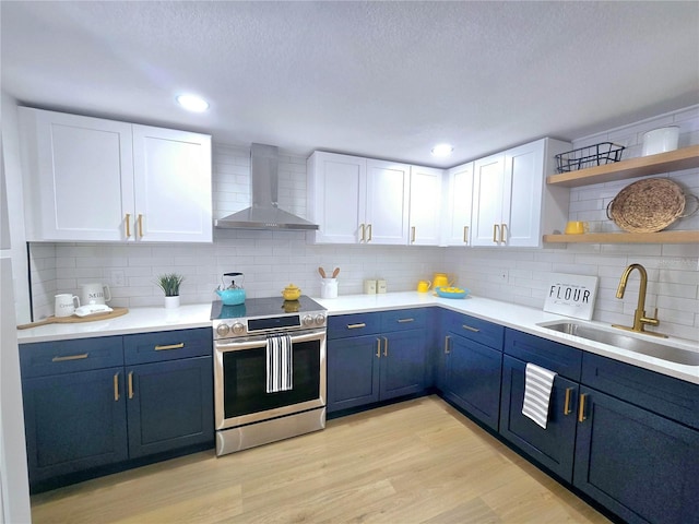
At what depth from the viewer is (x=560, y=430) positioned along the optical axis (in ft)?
6.06

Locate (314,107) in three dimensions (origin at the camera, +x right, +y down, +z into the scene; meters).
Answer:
(-0.22, -0.97, 1.90)

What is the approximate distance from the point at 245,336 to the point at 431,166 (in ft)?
8.19

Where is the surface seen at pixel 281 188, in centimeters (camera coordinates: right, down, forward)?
(-65, -71, 288)

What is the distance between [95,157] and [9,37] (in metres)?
0.83

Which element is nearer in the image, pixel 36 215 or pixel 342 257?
pixel 36 215

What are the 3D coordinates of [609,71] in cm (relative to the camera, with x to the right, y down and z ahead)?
(127, -93, 146)

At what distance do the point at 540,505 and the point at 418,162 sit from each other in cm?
281

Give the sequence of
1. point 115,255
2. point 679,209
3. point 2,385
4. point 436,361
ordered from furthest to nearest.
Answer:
point 436,361, point 115,255, point 679,209, point 2,385

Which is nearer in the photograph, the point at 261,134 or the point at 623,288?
the point at 623,288

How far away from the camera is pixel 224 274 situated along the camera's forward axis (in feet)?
8.77

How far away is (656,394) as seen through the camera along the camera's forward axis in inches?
57.2

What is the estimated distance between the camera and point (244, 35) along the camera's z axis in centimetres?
125

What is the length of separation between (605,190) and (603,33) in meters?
1.41

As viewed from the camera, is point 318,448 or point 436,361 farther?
point 436,361

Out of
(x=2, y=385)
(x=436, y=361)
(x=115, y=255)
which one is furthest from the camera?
(x=436, y=361)

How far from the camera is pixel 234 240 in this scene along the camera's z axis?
9.03ft

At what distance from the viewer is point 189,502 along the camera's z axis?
174 cm

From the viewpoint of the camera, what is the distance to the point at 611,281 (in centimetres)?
221

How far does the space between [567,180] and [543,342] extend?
119cm

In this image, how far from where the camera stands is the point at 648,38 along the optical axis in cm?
124

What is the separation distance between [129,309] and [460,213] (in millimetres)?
3081

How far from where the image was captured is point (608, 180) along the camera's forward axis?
7.19 feet
